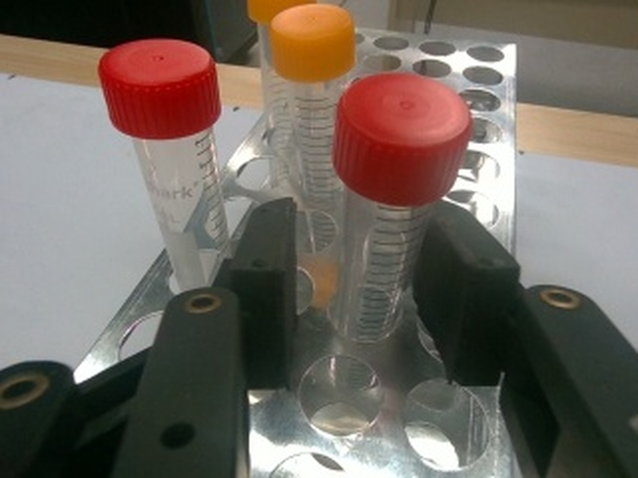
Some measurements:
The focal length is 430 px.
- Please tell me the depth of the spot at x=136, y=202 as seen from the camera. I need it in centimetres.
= 25.2
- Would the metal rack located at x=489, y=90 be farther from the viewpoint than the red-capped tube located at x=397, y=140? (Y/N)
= Y
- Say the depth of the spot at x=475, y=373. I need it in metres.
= 0.080
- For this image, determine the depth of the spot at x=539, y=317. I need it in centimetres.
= 6.5
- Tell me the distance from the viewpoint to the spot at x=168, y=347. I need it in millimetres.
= 62
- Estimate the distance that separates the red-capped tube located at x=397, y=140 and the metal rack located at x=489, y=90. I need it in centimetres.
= 15.4
